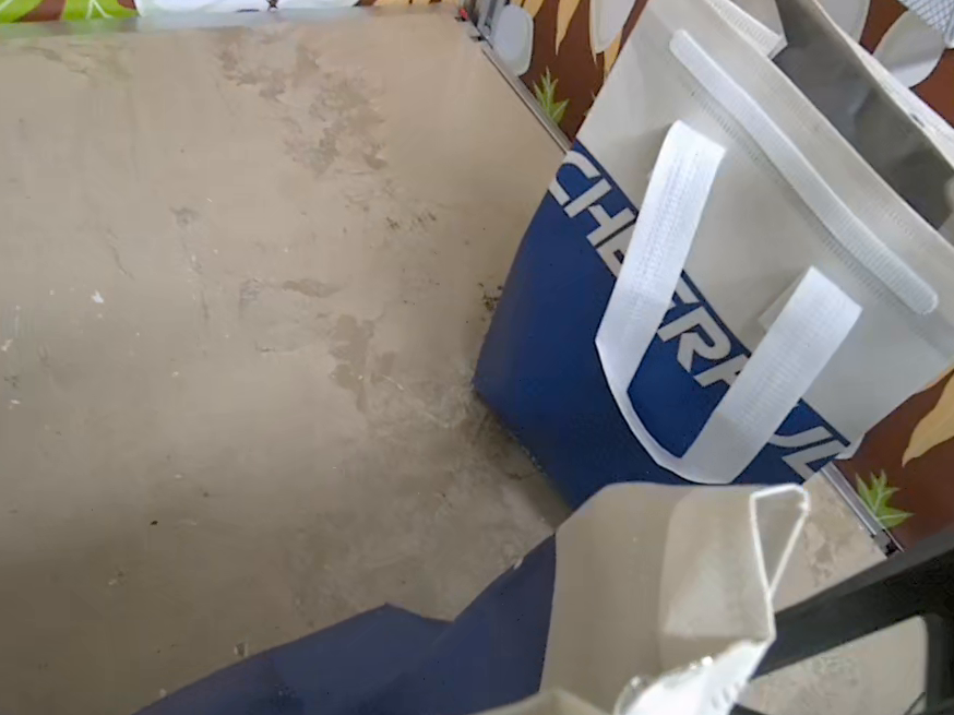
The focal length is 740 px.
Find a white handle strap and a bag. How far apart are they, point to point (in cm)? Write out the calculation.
White handle strap: pixel (860, 243), depth: about 28.3 cm
Bag: pixel (737, 298), depth: about 32.5 cm
Offset in the image plane: about 3.9 cm
Depth offset = 32.5 - 28.3 = 4.2 cm
Total distance = sqrt(offset in the image plane^2 + depth offset^2) = sqrt(3.9^2 + 4.2^2) = 5.7 cm
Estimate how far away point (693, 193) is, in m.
0.312
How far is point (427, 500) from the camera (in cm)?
45.1
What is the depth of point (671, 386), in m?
0.360
